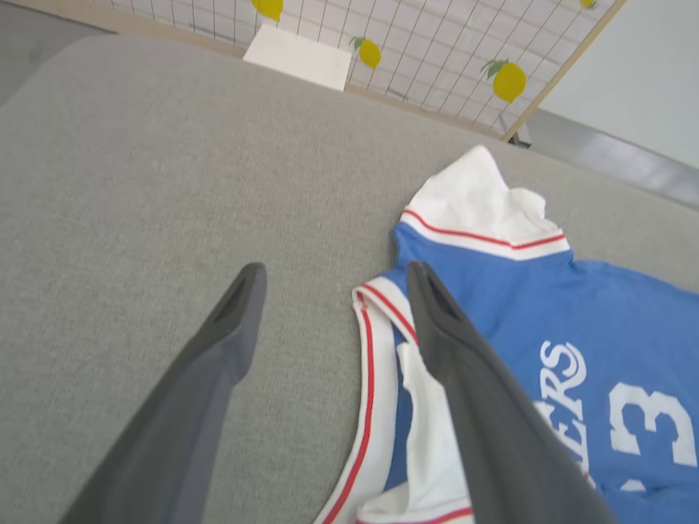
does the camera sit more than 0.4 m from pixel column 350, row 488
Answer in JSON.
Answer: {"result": false}
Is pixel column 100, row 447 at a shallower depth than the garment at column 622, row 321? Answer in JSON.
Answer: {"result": true}
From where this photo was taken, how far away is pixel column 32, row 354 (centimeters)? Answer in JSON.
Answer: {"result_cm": 19.3}
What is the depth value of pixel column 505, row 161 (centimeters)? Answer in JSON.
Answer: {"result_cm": 41.4}
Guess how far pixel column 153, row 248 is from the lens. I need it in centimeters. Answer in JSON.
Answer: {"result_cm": 24.1}
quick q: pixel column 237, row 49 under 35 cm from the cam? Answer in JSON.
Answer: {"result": false}
